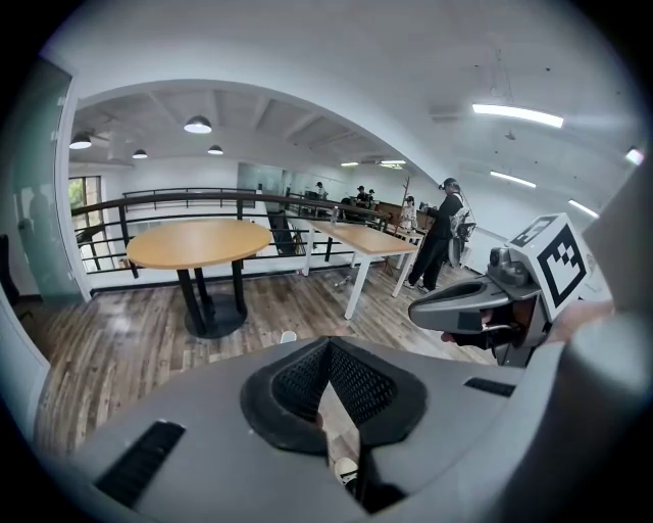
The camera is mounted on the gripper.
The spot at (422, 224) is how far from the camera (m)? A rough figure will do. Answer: Roughly 5.58 meters from the viewpoint.
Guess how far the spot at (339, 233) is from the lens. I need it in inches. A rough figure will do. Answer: That's 59 inches.
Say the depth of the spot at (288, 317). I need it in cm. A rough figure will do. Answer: The camera is 137 centimeters from the spot at (288, 317).
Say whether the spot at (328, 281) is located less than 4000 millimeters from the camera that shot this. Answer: Yes.
